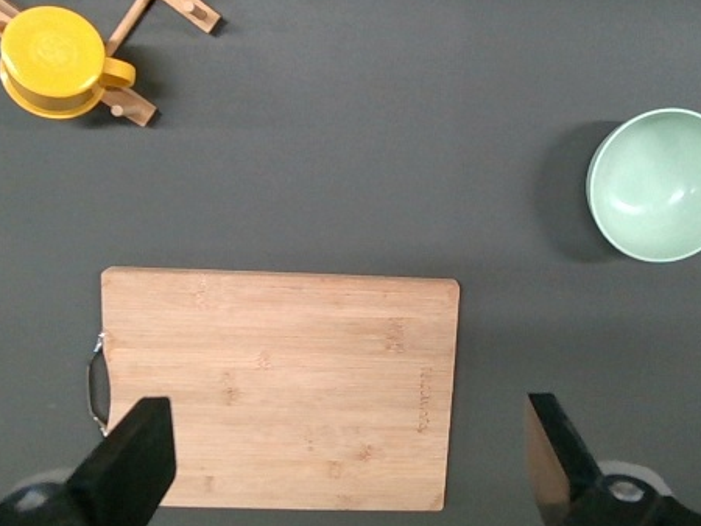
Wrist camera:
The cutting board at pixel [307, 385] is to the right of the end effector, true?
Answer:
no
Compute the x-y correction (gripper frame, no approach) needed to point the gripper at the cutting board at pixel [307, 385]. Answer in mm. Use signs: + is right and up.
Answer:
-69, -145
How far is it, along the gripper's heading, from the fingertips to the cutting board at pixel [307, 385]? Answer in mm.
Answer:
401
